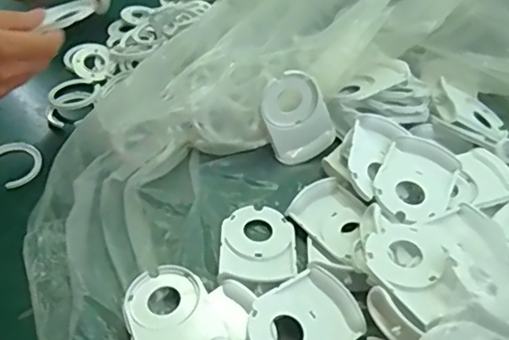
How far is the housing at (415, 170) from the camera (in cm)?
44.1
